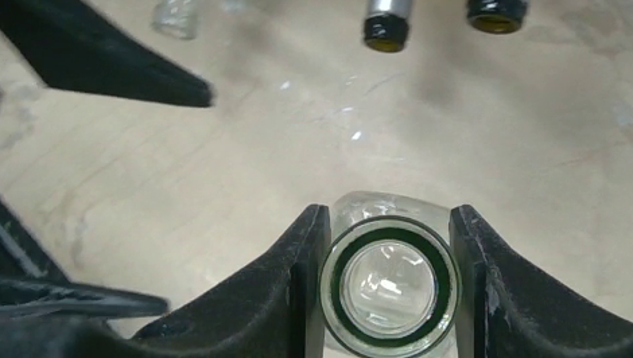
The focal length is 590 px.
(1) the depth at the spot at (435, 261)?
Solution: 12.2 cm
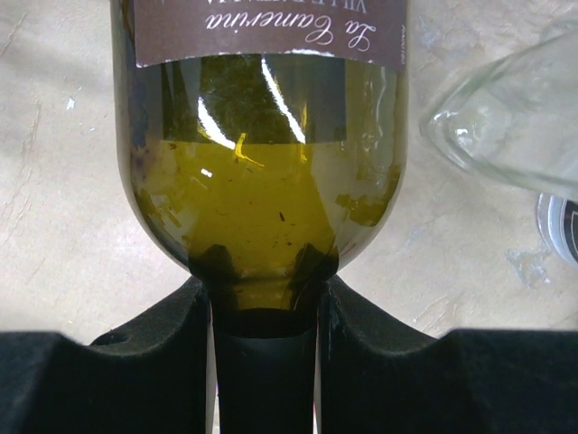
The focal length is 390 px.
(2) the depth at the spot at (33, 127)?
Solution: 27.3 cm
